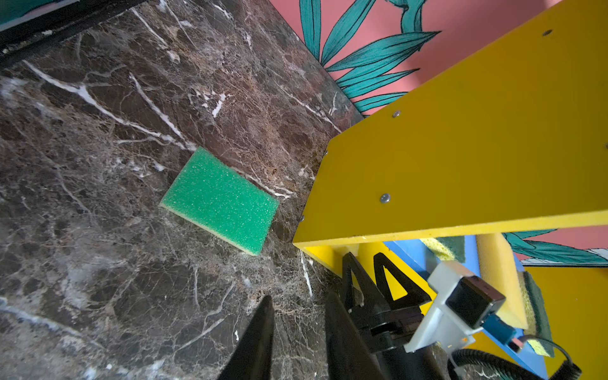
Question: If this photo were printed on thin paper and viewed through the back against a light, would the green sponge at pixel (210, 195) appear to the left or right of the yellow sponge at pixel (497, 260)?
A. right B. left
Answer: A. right

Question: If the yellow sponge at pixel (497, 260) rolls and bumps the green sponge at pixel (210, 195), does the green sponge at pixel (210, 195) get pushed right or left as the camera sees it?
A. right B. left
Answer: B. left

